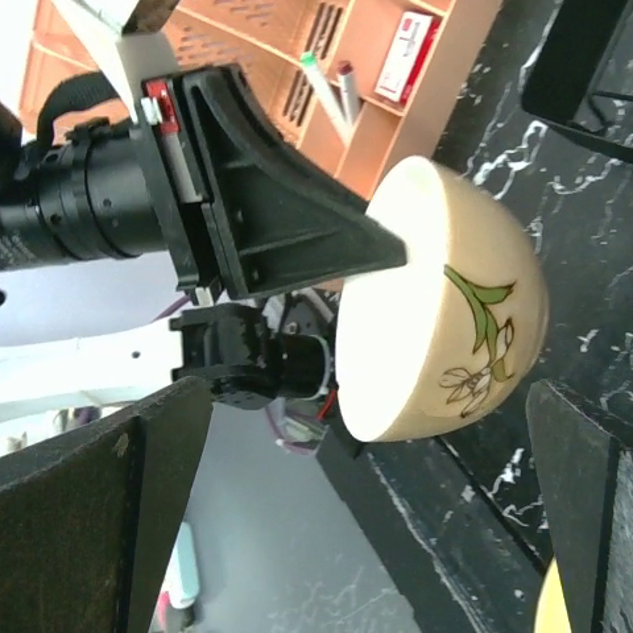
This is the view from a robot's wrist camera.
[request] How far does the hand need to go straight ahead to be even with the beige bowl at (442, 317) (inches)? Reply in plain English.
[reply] The forward distance from the fingertips along the gripper's axis to the beige bowl at (442, 317) is 1.5 in.
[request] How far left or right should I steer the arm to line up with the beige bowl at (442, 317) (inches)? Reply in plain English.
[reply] Centering the tool tip on the beige bowl at (442, 317) calls for a sideways translation of 0.9 in right.
